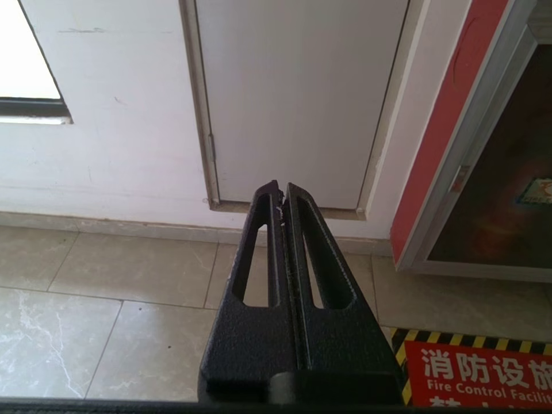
Operator: How far is the surface at (x=312, y=93) from where the picture was taken?
Robot: approximately 41.8 inches
Operator: How far off is the surface at (x=126, y=309) from whoever took this picture?
Robot: approximately 50.8 inches
Operator: Is the surface at (x=53, y=347) nearer to the point the photo was taken from than the surface at (x=27, y=29)? Answer yes or no.
Robot: no
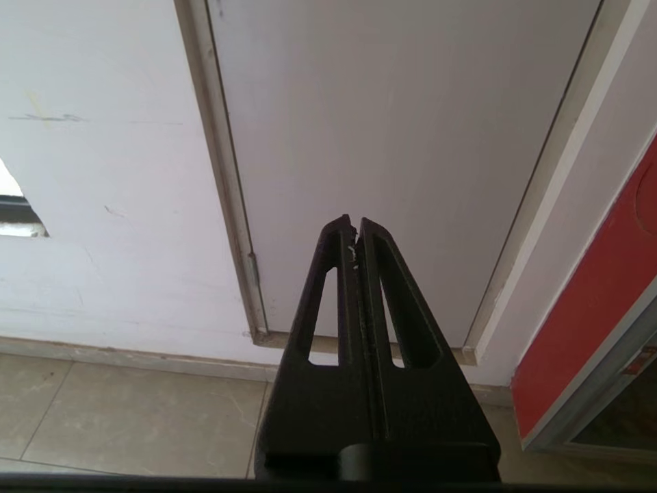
Operator: How far is the surface at (x=488, y=93) from where the picture was taken?
Robot: approximately 25.7 inches
Operator: How far off is the surface at (x=445, y=77) from whoever took this picture?
Robot: approximately 25.2 inches
Operator: Is the surface at (x=287, y=278) nearer to the point the photo was taken from than the surface at (x=124, y=421)? Answer yes or no.
Robot: yes
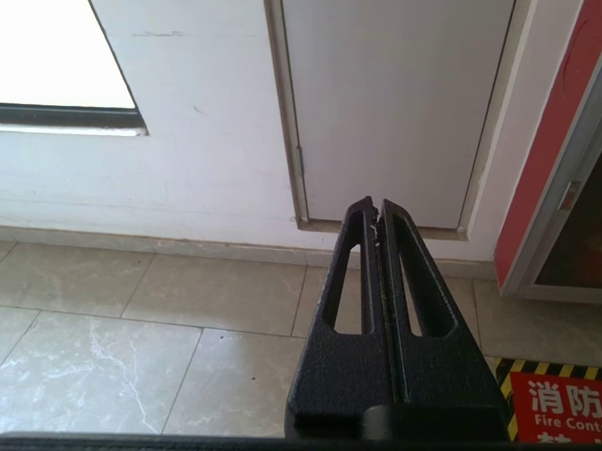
Operator: How far is the surface at (x=143, y=273) from where the picture was taken?
Robot: approximately 62.1 inches
Operator: How far off is the surface at (x=162, y=264) from whoever took this picture?
Robot: approximately 63.0 inches
Operator: Is the surface at (x=597, y=99) nearer to the point the photo was taken from than the surface at (x=100, y=169)? Answer yes or no.
Robot: yes
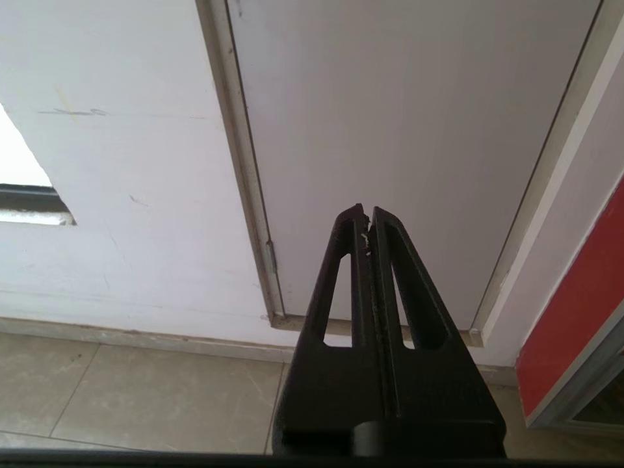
Operator: How far is the surface at (x=94, y=251) from where the picture was taken?
Robot: approximately 41.0 inches
Operator: How far off is the surface at (x=259, y=116) from whoever took this picture?
Robot: approximately 28.9 inches
Operator: Is the surface at (x=227, y=276) nearer to the point the photo was taken from than the surface at (x=6, y=430)? Answer yes or no.
Robot: yes
